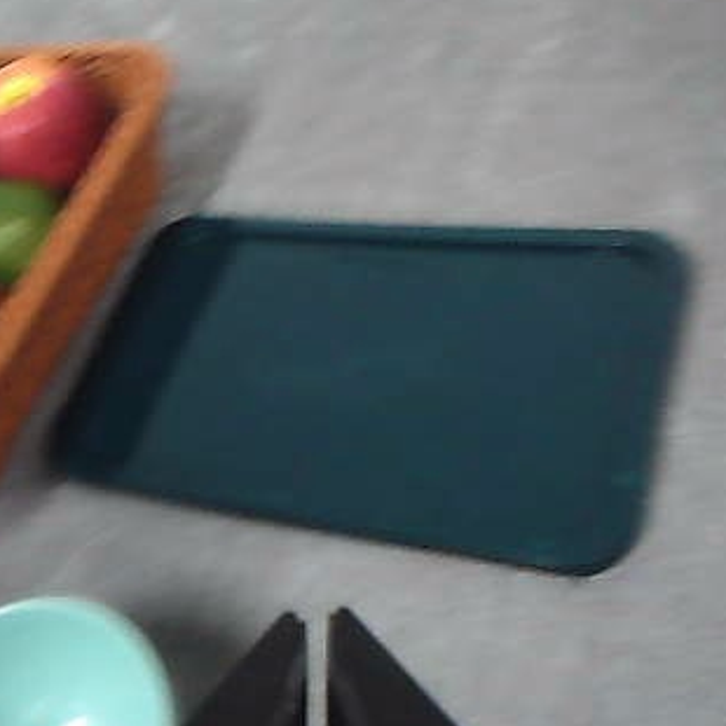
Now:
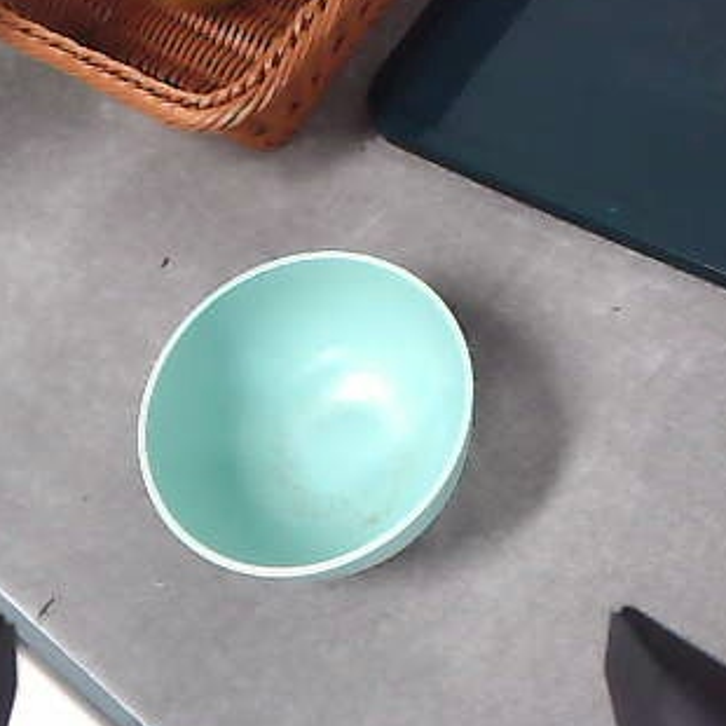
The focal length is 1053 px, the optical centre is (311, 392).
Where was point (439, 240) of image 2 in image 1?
[138, 564]
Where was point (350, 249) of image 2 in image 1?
[56, 594]
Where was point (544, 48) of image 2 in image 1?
[199, 372]
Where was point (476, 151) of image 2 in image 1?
[157, 474]
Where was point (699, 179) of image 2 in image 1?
[350, 455]
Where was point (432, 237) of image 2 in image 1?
[131, 563]
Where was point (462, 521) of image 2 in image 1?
out of view
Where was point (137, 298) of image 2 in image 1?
out of view
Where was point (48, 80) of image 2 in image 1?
out of view
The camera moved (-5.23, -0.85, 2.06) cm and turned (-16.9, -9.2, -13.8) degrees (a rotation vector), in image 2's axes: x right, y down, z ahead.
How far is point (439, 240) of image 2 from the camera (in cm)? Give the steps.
In image 1: (138, 564)
Lens distortion: small
Without the rotation = (138, 564) rotated by (16.9, 9.2, 13.8) degrees = (310, 228)
Parallax in x = 310 - 439 = -129 px
Pixels from centre = 310 - 311 = -1 px
Depth = (focal length * move right - pixels from centre * move ahead) / parallax = (1053 * (-5.23) - (-1) * 2.06) / (-129) = (-5507.19 - (-2.06)) / (-129) = -5505.13 / (-129) = 42.7 cm
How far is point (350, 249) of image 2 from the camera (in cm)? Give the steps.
In image 1: (56, 594)
Lens distortion: small
Without the rotation = (56, 594) rotated by (16.9, 9.2, 13.8) degrees = (228, 237)
Parallax in x = 228 - 350 = -122 px
Pixels from centre = 228 - 311 = -83 px
Depth = (focal length * move right - pixels from centre * move ahead) / parallax = (1053 * (-5.23) - (-83) * 2.06) / (-122) = (-5507.19 - (-170.98)) / (-122) = -5336.21 / (-122) = 43.7 cm
